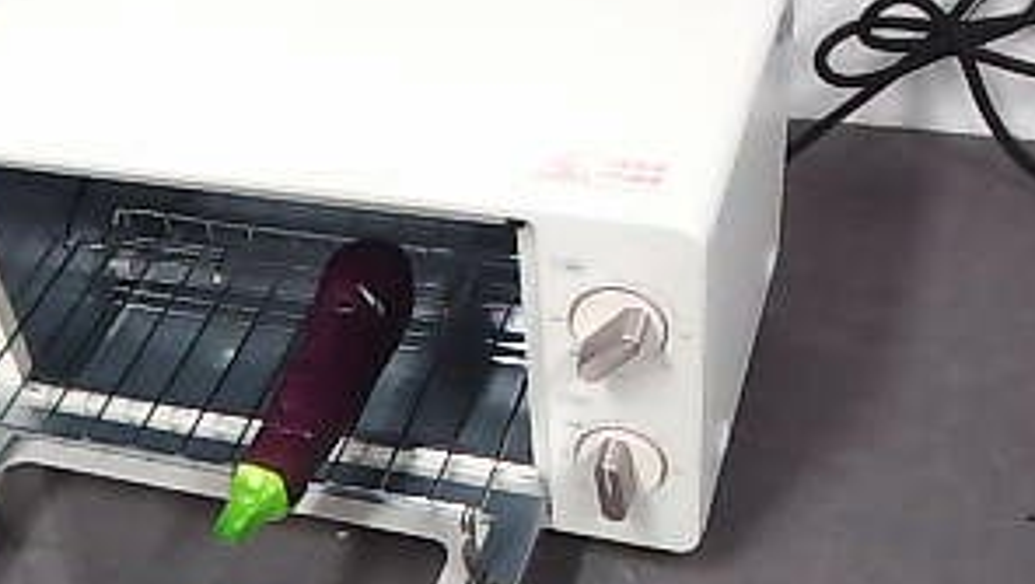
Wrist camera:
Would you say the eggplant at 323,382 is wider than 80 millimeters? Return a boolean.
False
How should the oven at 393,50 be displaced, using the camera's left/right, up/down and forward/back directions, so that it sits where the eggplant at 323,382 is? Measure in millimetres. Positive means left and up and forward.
(30, -141, -8)
